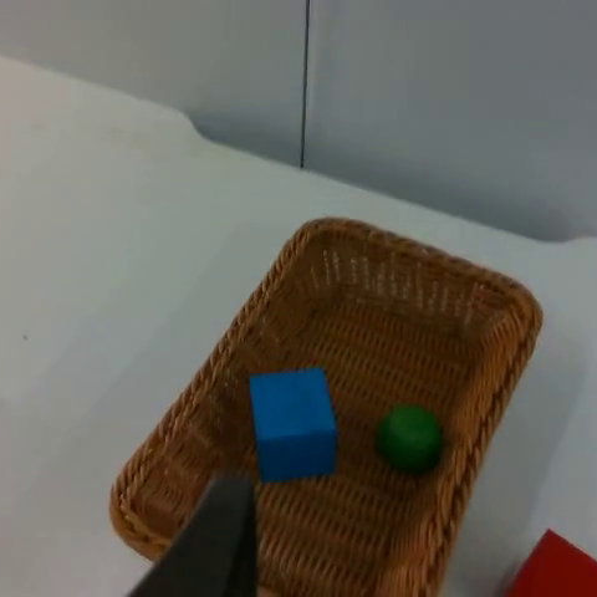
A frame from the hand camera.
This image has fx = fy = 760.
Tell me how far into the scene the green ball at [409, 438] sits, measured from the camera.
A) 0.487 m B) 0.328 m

A)

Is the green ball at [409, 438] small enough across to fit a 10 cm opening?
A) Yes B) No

A)

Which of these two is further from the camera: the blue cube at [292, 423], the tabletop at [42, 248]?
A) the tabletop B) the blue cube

A)

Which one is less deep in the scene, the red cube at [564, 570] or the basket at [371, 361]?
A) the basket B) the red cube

B)

